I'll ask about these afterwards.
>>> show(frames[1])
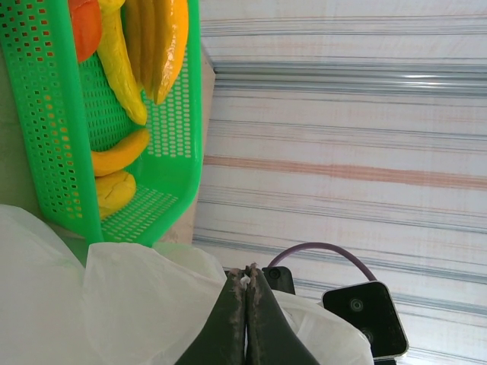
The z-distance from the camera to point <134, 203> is 0.408m.
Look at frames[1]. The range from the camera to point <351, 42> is 0.672m.
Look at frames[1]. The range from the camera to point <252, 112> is 0.841m.
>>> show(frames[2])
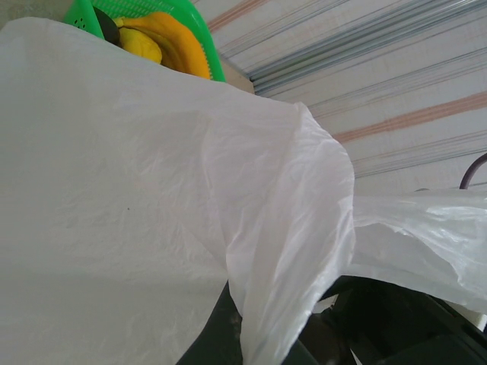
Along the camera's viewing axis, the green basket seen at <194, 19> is 0.495m out.
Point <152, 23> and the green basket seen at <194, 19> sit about 0.104m from each other.
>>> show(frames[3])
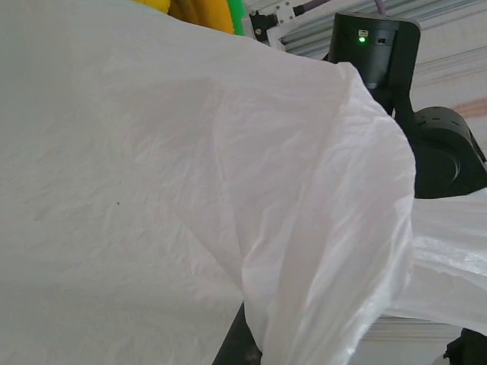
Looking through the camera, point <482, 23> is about 0.749m away.
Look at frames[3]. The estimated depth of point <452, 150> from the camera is 0.304m.
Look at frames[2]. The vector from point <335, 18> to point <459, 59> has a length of 0.317m.
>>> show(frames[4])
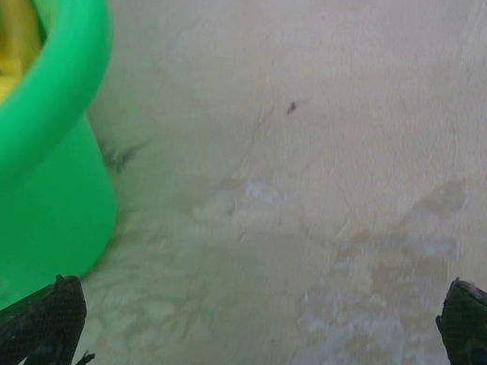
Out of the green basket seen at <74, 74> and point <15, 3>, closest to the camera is the green basket seen at <74, 74>.
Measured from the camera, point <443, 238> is 0.145m away.
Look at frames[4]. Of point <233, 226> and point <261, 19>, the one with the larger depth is point <261, 19>.
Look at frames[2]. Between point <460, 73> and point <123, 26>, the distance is 0.764m.
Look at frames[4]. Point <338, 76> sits 0.207m from the camera.
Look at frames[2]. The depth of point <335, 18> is 0.739m.
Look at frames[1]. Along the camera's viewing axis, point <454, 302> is 0.687m out.
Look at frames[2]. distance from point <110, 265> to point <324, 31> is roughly 0.810m
